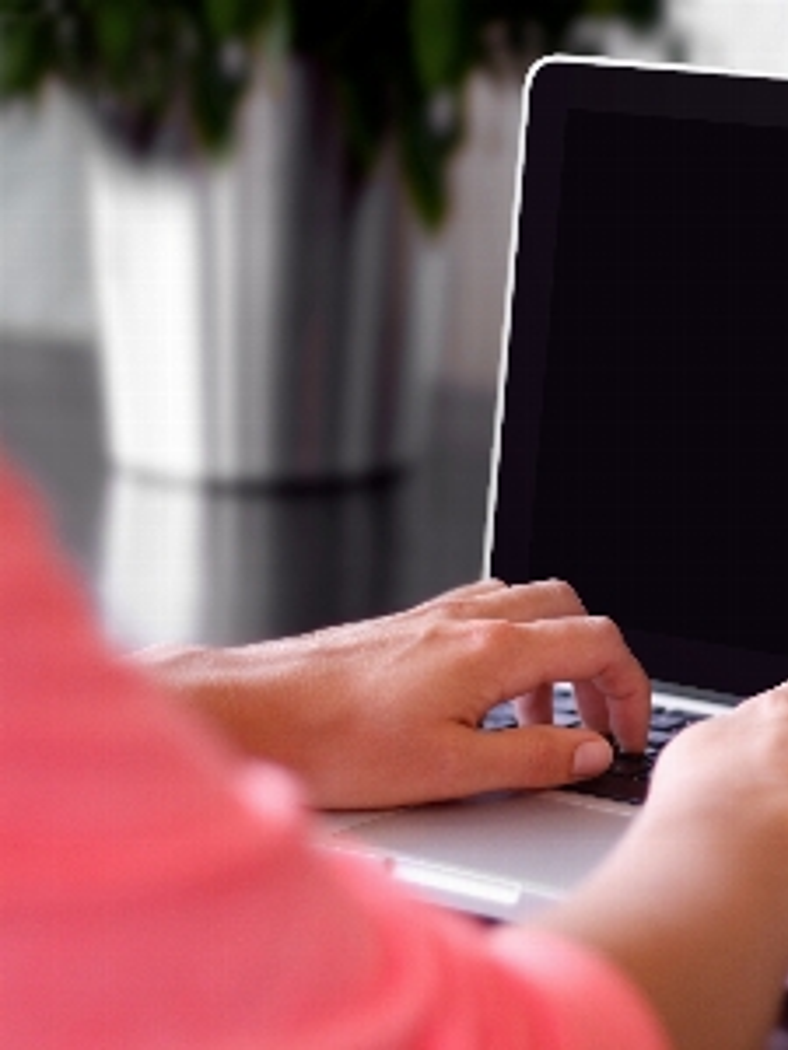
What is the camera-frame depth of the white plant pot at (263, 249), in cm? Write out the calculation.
Opposite edges: (267, 68), (267, 485)
True span across the view ~ 21.8 cm
Span in the image = 485 - 68 = 417 px
Focal length ~ 4250 px
Depth = focal length * true span / span in the image = 4250 * 21.8 / 417 = 222.2 cm
